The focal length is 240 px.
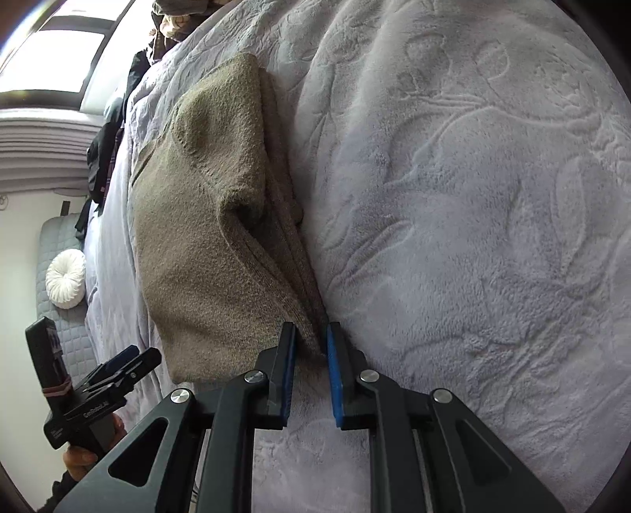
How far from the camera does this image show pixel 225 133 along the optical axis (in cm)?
14.8

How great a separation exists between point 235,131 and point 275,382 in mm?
152

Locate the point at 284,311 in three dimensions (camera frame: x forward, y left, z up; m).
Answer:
(0.130, 0.015, -0.024)

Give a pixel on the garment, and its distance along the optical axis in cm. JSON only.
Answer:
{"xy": [205, 245], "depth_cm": 16.2}

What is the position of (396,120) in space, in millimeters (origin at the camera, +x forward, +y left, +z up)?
(98, -41, 72)

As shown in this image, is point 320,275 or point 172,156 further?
point 172,156

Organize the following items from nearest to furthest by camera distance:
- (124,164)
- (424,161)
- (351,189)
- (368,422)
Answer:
(368,422)
(424,161)
(351,189)
(124,164)

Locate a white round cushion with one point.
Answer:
[65,282]

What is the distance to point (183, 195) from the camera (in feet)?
0.577

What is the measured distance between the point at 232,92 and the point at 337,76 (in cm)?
8.0

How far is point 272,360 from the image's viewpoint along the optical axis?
9.5 centimetres

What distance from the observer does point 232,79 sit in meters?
0.142

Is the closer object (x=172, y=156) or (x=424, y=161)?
(x=424, y=161)

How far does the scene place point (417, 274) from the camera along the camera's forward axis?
0.098 metres

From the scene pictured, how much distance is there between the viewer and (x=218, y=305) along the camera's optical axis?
16.3 centimetres

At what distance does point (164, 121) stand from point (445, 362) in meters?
0.405

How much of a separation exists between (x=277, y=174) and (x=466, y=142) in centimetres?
11.4

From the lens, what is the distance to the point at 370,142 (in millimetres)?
110

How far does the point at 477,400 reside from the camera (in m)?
0.073
